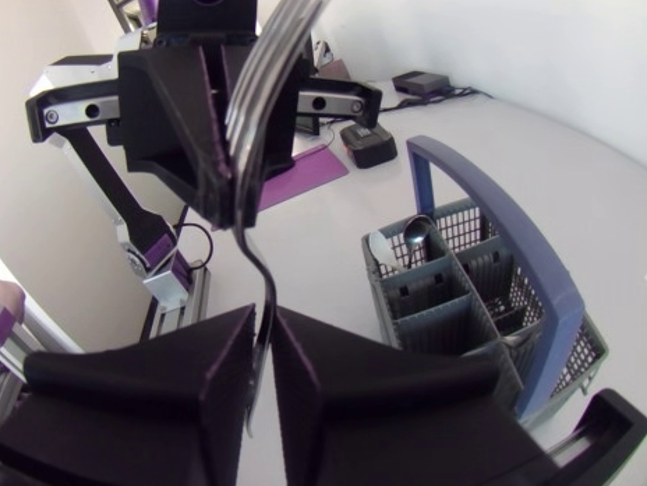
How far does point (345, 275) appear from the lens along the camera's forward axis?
46.4 cm

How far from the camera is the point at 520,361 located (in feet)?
0.62

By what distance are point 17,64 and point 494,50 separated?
2324 mm

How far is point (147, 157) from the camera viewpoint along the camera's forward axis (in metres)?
0.11

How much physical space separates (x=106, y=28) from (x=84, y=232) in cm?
202.9

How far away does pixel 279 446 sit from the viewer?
0.28 meters

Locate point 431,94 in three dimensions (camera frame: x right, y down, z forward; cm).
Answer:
(38.0, -48.3, 93.7)

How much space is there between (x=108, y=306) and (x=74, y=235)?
43.2 centimetres

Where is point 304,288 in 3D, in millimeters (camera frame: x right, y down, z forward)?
(-27, 68, 470)

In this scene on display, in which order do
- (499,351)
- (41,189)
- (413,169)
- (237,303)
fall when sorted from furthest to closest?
(41,189) → (237,303) → (413,169) → (499,351)

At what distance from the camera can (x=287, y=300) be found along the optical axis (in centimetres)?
46.3

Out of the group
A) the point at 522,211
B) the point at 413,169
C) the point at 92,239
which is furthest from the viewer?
the point at 92,239

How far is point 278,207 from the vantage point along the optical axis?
2.302ft

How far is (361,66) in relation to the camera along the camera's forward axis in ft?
5.75

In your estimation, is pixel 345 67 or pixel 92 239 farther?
pixel 345 67

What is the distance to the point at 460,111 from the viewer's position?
0.80 metres

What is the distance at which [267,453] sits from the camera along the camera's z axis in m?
0.28

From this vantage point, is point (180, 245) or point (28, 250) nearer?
point (180, 245)

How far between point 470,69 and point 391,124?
1.178ft

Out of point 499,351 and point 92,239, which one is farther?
point 92,239

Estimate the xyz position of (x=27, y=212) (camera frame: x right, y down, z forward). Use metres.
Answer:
(-1.349, -0.124, 0.981)

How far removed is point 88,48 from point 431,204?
3.04 meters

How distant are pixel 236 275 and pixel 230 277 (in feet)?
0.04
